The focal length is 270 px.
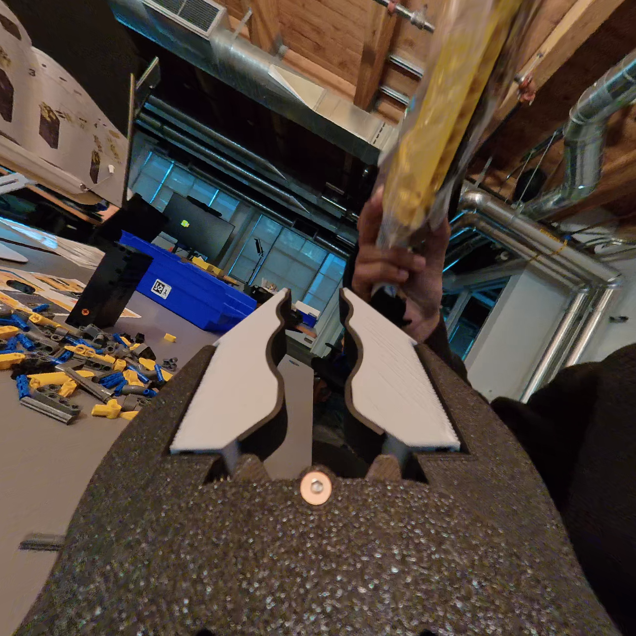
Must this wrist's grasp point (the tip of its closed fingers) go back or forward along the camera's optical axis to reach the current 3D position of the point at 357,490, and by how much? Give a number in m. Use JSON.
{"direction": "back", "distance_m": 0.101}

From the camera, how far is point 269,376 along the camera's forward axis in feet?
0.267

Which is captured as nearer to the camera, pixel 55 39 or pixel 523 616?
pixel 523 616

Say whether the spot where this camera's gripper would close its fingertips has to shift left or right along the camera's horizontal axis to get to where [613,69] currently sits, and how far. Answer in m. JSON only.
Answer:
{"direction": "right", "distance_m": 1.567}

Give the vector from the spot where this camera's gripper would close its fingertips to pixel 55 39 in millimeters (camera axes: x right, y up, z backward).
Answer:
(-337, 344, -190)

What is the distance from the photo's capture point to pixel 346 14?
2.454 meters

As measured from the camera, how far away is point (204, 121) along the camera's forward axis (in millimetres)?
4832

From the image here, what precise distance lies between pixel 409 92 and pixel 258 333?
379.2 cm

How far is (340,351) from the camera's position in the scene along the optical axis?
2.783 meters

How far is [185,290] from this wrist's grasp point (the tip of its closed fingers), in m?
0.512

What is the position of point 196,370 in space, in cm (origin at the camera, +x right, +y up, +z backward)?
(-3.8, -1.7, -8.3)

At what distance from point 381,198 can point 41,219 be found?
2.597 metres

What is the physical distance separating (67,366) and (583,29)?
9.100 feet

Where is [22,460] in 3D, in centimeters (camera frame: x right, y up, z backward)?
(-15.2, -7.3, -13.7)

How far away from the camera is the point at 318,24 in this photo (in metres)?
2.671

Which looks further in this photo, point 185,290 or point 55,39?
point 185,290

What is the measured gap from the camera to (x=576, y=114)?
1628 mm

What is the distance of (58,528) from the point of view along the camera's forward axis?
0.389 ft

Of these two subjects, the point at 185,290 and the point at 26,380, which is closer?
the point at 26,380

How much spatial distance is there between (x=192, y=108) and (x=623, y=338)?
6.742 metres

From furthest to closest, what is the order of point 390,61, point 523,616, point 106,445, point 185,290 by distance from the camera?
1. point 390,61
2. point 185,290
3. point 106,445
4. point 523,616

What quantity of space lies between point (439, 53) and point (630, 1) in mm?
2956

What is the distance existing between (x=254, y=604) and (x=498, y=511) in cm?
4.7

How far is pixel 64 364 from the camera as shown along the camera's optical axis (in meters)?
0.216

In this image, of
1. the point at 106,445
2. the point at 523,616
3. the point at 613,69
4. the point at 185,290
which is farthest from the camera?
the point at 613,69

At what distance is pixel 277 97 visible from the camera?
105.00 inches

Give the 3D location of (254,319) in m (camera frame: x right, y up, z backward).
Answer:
(-0.026, -0.001, -0.107)
